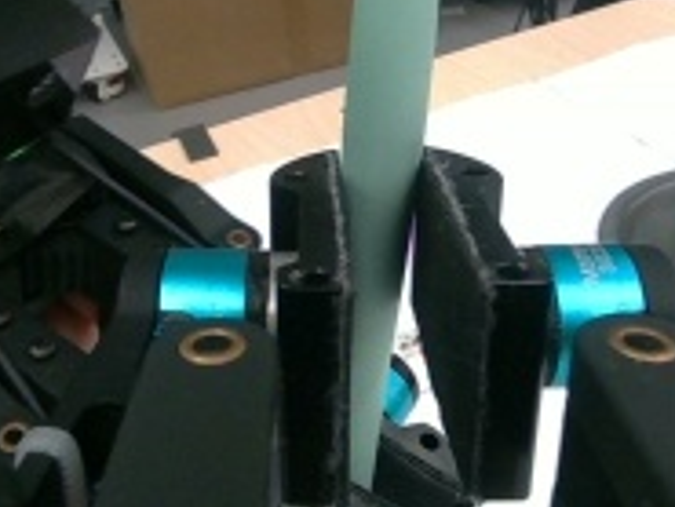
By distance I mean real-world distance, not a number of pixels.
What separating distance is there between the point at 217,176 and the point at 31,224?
359 millimetres

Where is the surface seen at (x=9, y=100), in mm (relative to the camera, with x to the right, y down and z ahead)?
(-55, -26, 128)

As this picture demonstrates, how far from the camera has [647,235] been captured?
0.404m

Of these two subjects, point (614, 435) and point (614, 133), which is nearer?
point (614, 435)

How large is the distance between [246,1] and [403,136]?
69.83 inches

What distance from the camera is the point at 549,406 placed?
1.094 ft

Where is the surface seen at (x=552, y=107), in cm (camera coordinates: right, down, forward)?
(14.0, -9.6, 52.1)

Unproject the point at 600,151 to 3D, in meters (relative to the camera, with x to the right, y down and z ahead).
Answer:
(0.155, -0.061, 0.476)

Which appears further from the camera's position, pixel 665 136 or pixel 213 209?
pixel 665 136

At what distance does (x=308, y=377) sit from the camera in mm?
79

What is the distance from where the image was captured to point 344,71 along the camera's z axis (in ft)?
6.455

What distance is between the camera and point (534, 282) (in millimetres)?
78

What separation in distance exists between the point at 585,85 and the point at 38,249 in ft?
1.529

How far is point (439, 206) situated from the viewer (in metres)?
0.096

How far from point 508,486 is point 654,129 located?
452 millimetres

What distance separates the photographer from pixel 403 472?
0.484 ft

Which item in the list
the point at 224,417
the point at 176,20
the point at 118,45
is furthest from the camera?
the point at 118,45

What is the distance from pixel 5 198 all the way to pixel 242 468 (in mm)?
111

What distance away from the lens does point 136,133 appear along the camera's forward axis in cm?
176.5

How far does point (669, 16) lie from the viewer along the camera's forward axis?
651 mm

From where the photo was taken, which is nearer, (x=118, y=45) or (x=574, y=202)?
(x=574, y=202)

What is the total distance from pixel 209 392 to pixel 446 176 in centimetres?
4.9

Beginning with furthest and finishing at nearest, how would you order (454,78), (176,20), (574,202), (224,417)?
(176,20), (454,78), (574,202), (224,417)
